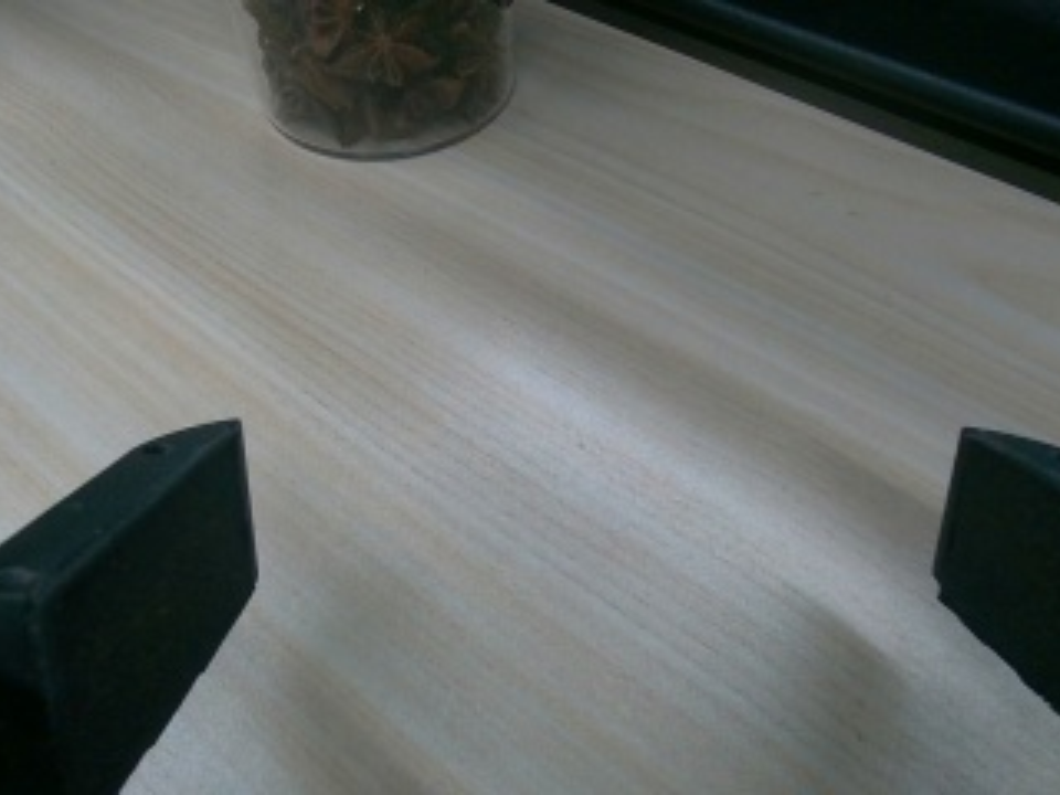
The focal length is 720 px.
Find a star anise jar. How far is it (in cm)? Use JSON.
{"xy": [385, 74], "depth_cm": 15.4}
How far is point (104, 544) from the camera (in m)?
0.06
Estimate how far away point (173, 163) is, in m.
0.17
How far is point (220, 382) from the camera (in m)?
0.13
